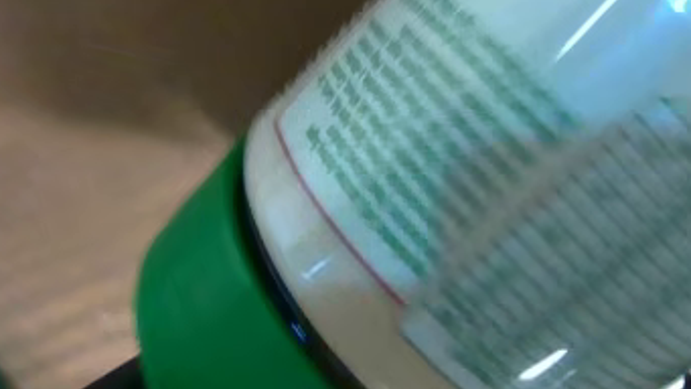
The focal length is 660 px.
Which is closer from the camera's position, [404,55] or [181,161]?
[404,55]

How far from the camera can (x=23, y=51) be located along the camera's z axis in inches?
5.49

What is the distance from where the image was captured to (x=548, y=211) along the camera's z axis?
6.8cm

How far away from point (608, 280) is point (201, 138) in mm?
93

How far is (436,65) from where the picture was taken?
6.9 centimetres

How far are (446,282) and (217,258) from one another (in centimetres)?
2.6

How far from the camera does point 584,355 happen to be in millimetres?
73

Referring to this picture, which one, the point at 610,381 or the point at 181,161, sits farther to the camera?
the point at 181,161

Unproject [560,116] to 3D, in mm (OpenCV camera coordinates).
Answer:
(22, -8, 66)

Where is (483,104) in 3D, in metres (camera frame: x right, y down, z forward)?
(0.015, -0.009, 0.068)

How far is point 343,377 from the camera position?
0.075 m

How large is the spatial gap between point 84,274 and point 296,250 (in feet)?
0.324

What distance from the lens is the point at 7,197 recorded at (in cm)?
15.3

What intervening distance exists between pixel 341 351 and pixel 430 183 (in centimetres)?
2.1

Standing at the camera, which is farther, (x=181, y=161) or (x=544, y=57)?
(x=181, y=161)

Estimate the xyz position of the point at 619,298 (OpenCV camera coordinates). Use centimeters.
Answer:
(3.0, 1.2, 7.0)

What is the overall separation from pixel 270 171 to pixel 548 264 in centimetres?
3.3

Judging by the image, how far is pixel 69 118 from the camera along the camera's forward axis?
0.143 meters

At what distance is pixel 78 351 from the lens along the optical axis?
6.53 inches

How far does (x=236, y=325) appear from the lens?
77 mm

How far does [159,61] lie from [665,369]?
10.7 cm
